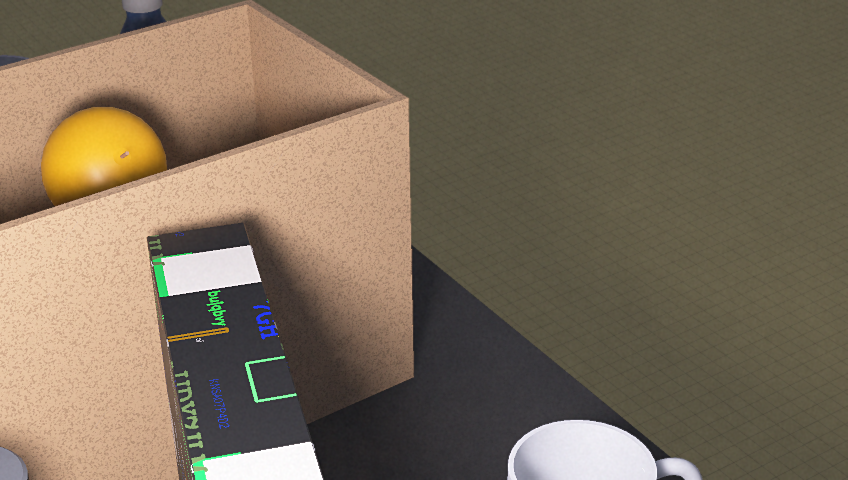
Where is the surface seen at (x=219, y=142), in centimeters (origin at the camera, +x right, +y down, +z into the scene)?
(-15.3, -7.3, 107.3)

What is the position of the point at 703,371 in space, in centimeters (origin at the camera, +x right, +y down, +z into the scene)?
(42.0, 19.8, 215.9)

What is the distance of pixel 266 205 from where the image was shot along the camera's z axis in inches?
34.42

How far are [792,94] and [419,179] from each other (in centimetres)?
83.4

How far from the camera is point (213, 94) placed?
41.40 inches

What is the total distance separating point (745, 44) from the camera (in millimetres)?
3155

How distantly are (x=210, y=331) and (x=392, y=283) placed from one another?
0.838 ft

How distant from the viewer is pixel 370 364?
0.989m

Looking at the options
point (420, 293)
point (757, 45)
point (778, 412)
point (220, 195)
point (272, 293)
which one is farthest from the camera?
point (757, 45)

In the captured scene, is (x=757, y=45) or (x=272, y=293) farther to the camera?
(x=757, y=45)

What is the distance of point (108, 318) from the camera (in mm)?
841

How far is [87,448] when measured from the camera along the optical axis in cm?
87.4

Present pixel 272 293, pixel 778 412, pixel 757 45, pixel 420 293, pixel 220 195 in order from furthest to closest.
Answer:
pixel 757 45 > pixel 778 412 > pixel 420 293 > pixel 272 293 > pixel 220 195

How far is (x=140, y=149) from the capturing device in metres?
0.909

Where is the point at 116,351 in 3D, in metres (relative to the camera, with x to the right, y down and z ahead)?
(-0.183, 0.066, 0.855)

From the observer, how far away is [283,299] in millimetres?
916

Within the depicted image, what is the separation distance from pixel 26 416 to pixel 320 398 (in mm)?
212

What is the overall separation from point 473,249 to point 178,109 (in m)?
1.446

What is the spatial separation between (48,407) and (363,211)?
0.230 m

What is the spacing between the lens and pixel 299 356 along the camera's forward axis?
3.103ft

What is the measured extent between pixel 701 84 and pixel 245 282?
2348mm

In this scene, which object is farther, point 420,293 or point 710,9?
point 710,9
